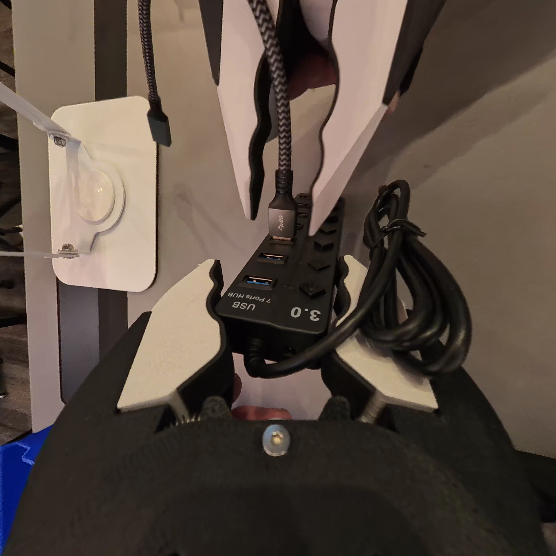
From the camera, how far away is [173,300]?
9.3 cm

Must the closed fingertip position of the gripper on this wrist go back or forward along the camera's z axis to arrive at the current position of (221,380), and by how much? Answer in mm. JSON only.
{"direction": "back", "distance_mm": 70}

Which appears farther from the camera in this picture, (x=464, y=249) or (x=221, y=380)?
(x=464, y=249)

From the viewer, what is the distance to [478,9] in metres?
0.19

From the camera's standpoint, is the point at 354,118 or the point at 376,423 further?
the point at 354,118

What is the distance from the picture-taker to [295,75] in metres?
0.14

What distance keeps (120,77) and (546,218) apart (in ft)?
1.48

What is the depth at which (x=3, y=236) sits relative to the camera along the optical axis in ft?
4.70

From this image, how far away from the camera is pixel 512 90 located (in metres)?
0.19

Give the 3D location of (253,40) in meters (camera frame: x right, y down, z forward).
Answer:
(-0.010, -0.100, 0.098)

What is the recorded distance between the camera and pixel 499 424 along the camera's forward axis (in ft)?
0.18

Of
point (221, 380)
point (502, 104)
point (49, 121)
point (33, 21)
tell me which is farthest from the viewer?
point (33, 21)

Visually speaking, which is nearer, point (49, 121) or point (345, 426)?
point (345, 426)

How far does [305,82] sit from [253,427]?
17.7 centimetres

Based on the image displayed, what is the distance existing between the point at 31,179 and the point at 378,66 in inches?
17.63

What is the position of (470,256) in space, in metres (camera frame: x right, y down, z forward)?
(0.167, -0.019, 0.202)

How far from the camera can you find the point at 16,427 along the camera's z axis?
1.60 metres

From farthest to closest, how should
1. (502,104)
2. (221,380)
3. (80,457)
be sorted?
(502,104) > (221,380) > (80,457)

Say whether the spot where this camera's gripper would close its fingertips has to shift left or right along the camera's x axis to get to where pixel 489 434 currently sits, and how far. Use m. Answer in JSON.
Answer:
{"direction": "right", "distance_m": 0.048}

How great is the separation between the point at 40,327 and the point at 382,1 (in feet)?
1.61

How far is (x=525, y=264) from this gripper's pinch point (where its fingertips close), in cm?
21.0

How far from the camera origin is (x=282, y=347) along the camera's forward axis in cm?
8.8

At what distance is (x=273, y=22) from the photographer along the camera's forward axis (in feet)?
0.30

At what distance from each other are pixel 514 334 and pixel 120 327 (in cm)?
41.9

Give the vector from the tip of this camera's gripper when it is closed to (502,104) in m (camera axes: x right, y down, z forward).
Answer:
(0.181, -0.130, 0.046)

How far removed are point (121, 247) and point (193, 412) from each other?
0.29 m

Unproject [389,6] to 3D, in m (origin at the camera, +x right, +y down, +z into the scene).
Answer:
(0.039, -0.096, 0.082)
